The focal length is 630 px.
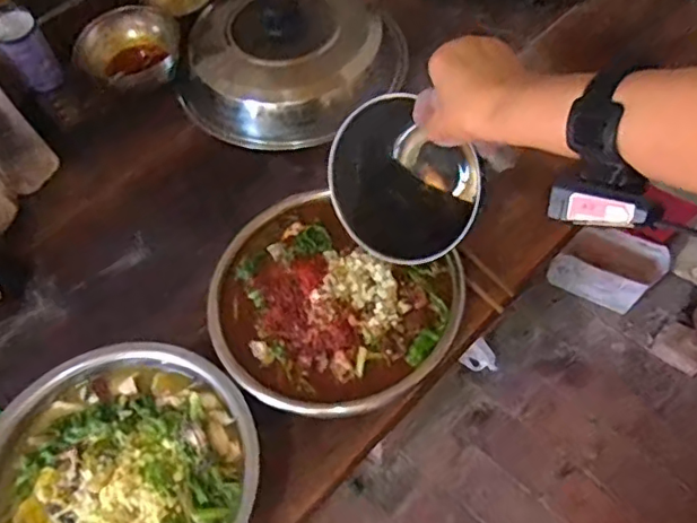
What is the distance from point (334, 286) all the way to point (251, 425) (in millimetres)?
171

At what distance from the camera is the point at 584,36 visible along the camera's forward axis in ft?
3.163

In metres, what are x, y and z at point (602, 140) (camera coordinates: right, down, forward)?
(0.158, -0.075, 0.384)

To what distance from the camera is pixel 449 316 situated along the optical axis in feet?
2.224

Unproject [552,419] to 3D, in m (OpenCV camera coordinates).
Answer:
(0.475, 0.367, 1.429)

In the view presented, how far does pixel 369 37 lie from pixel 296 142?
198 mm

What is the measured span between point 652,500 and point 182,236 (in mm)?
1119

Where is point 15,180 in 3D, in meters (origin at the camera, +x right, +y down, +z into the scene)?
(-0.466, -0.113, 0.925)

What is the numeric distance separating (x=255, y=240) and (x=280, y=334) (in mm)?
130

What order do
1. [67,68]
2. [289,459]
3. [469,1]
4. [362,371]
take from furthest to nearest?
1. [469,1]
2. [67,68]
3. [289,459]
4. [362,371]

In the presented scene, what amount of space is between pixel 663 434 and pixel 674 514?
0.169 meters

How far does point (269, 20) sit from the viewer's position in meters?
0.973

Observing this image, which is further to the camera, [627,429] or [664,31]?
[627,429]

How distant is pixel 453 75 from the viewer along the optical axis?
48.4 cm

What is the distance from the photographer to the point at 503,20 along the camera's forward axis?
3.469ft

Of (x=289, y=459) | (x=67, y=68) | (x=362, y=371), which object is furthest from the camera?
(x=67, y=68)

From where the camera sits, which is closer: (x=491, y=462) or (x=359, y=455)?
(x=359, y=455)

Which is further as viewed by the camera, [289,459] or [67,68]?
[67,68]

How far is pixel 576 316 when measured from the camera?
5.053ft

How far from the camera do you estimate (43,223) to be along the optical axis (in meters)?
0.918

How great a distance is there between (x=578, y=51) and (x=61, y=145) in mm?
804

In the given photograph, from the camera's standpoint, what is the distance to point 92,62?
3.286ft

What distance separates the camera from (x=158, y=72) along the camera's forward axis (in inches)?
39.90
